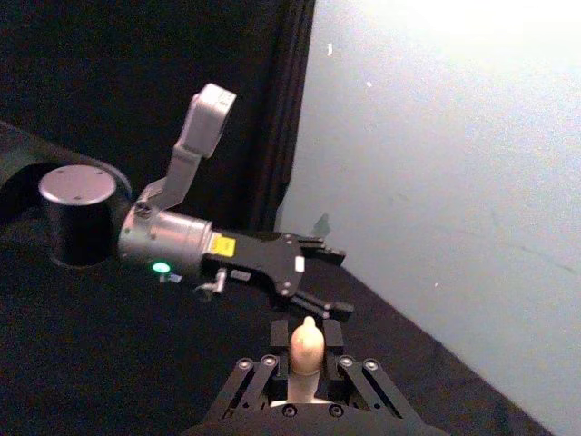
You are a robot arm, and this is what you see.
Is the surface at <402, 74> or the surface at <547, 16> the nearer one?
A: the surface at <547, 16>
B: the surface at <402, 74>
A

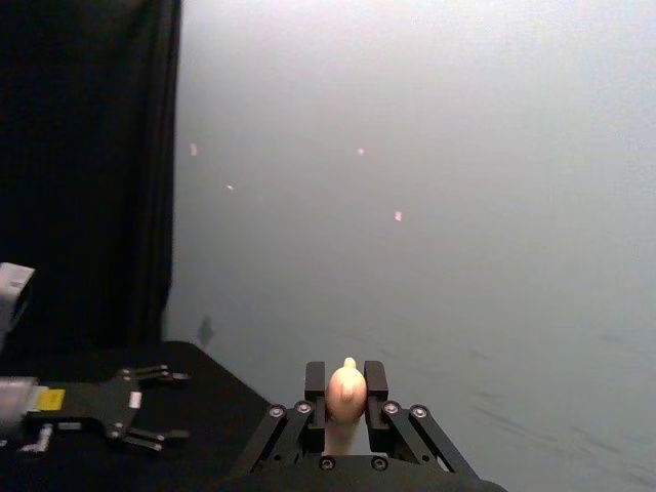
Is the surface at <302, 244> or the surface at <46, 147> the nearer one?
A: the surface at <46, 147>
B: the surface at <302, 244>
B

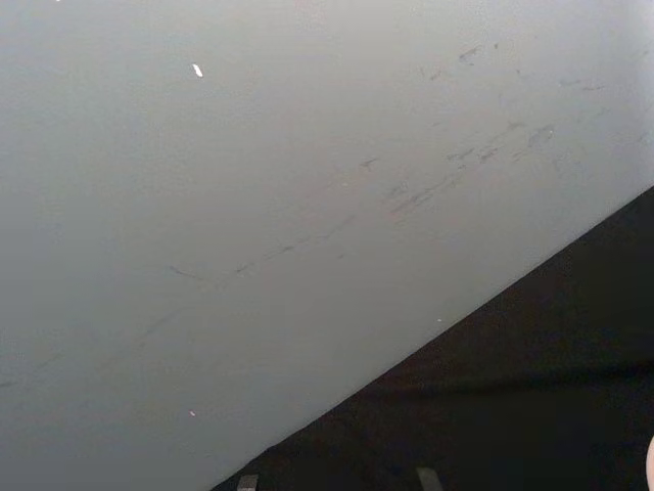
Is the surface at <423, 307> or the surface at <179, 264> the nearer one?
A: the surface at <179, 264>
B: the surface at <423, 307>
A

